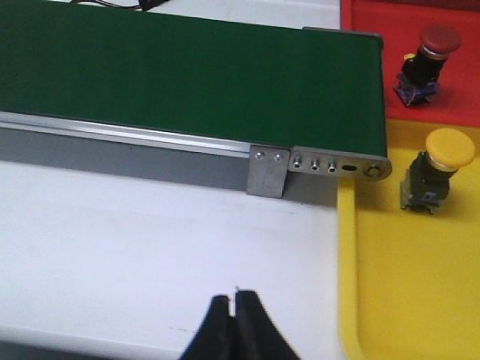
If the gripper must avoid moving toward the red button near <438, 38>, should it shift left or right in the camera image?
Left

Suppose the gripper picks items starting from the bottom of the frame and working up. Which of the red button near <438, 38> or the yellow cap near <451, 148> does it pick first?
The yellow cap

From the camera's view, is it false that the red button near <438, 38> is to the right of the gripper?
No

